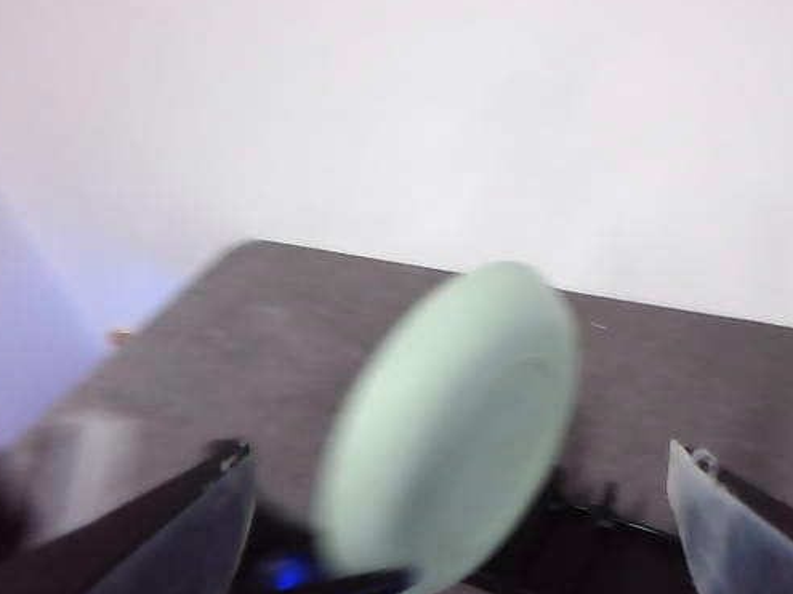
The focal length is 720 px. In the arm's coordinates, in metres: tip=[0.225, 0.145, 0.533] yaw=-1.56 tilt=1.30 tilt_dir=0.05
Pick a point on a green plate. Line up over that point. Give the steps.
Green plate: pixel (450, 425)
Going straight down, the gripper lands: below the image
Error right in the image ≈ -0.031 m
Error up in the image ≈ 0.166 m
Image right, in the arm's axes = (cos(yaw), sin(yaw)) = (cos(-1.56), sin(-1.56)) = (0.011, -1.000)
Image up, in the arm's axes = (-sin(yaw), cos(yaw)) = (1.000, 0.011)
Move = error right × image right + error up × image up = -0.031 × (0.011, -1.000) + 0.166 × (1.000, 0.011) = (0.166, 0.033) m
Target = tip + move = (0.225, 0.145) + (0.166, 0.033) = (0.391, 0.178) m
Distance to move = √(0.166² + 0.033²) = 0.169 m
Lined up before moving (within 0.02 m)? 0.169 ≥ 0.02, so no
